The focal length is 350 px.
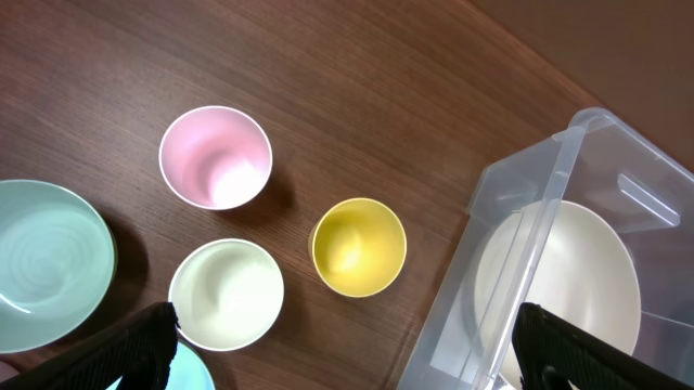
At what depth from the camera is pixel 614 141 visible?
29.5cm

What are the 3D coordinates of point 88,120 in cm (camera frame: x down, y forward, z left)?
(-6.7, 30.8, 22.9)

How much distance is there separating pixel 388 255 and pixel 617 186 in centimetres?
23.4

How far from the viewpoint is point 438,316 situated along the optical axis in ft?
1.193

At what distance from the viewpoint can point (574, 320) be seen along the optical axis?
0.388 meters

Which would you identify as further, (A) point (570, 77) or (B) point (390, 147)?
(A) point (570, 77)

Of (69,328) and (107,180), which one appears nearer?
(69,328)

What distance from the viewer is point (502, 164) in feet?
1.254

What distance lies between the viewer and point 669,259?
40.2cm

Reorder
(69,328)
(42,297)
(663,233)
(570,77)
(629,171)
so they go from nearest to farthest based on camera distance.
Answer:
(69,328) < (42,297) < (629,171) < (663,233) < (570,77)

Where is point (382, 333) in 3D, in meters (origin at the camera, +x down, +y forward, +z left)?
(0.139, 0.355, -0.035)

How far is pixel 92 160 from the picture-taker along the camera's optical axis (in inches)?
12.03

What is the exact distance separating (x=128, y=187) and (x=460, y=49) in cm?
38.8

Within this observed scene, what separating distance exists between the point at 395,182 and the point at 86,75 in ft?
1.010

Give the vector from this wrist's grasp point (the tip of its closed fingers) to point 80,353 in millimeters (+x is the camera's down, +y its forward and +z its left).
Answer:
(-4, -30, 49)

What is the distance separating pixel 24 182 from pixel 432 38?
41.4 cm

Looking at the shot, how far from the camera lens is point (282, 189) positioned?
1.136 feet

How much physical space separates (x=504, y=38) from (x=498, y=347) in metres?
0.377

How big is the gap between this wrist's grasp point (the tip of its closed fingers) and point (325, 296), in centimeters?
25.8

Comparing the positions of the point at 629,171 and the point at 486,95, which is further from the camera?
the point at 486,95

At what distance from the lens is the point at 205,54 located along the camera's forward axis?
342 millimetres

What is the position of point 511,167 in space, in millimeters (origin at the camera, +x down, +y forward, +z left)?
(-29, 359, -168)

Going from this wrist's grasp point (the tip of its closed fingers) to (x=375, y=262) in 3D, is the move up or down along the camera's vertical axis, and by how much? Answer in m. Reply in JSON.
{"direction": "down", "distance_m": 0.027}

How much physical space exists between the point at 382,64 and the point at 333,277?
0.779 feet

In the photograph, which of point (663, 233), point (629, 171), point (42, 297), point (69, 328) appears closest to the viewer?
point (69, 328)

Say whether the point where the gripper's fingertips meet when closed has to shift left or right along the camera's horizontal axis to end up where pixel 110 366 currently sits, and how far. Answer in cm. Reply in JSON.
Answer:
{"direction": "left", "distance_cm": 4.6}

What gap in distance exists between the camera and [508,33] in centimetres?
44.3
